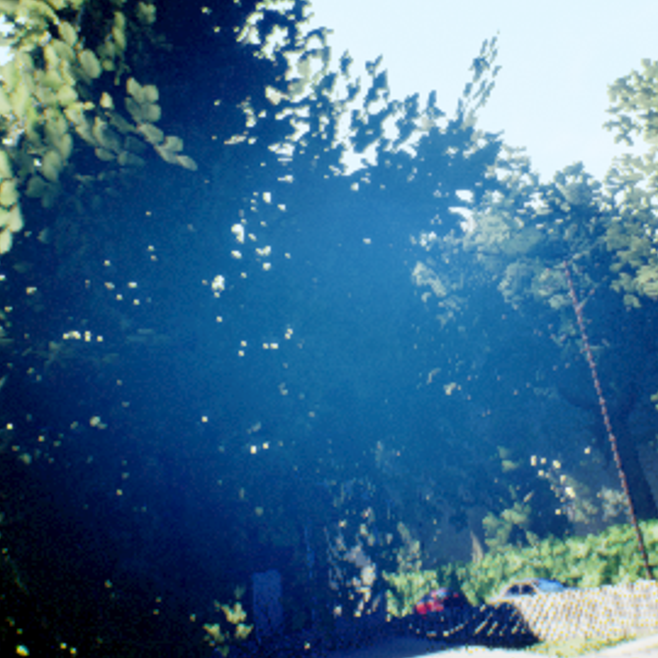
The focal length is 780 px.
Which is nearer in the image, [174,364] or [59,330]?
[174,364]

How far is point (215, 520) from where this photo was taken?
170 inches

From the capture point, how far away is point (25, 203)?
4.22m

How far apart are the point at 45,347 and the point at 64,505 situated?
735 mm

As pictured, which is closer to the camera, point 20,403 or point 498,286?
point 20,403

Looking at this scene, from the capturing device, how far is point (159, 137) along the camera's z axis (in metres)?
3.31

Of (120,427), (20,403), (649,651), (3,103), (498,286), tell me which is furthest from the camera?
(498,286)

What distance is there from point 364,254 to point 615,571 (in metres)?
45.2

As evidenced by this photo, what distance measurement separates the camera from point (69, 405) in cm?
382

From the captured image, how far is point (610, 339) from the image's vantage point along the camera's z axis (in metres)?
64.4

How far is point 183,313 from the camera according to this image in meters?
4.45

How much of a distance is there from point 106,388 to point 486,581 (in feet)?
185

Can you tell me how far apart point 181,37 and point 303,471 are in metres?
2.50

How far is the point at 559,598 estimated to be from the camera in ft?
83.6

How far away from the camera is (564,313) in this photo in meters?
67.0

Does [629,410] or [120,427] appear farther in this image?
[629,410]

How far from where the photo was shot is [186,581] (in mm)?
4204

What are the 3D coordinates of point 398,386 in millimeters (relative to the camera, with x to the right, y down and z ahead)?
(426, 302, 4744)

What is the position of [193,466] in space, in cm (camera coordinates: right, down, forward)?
(-64, 63, 423)

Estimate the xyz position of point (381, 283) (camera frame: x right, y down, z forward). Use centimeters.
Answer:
(30, -28, 445)

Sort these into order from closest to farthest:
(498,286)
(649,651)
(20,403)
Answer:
(20,403)
(649,651)
(498,286)

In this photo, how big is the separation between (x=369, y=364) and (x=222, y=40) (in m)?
2.18

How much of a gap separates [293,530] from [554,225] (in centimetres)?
6940
